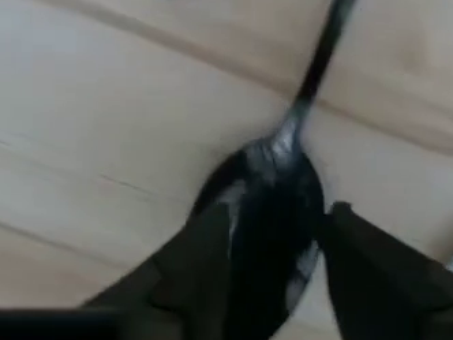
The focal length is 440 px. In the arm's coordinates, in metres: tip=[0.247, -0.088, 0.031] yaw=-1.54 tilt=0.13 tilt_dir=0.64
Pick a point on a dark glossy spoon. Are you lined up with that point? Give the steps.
Dark glossy spoon: pixel (273, 206)
Going straight down, the gripper lands at: (271, 187)
Error right in the image ≈ 0.000 m
Error up in the image ≈ -0.006 m
Image right, in the arm's axes = (cos(yaw), sin(yaw)) = (cos(-1.54), sin(-1.54)) = (0.031, -1.000)
Image up, in the arm's axes = (-sin(yaw), cos(yaw)) = (1.000, 0.031)
Move = error right × image right + error up × image up = 0.000 × (0.031, -1.000) + (-0.006) × (1.000, 0.031) = (-0.006, 0.000) m
Goal = tip + move = (0.247, -0.088) + (-0.006, 0.000) = (0.241, -0.088) m
Distance to move = √((-0.006)² + 0.000²) = 0.006 m
Lined up (within 0.02 m)? 0.006 < 0.02, so yes
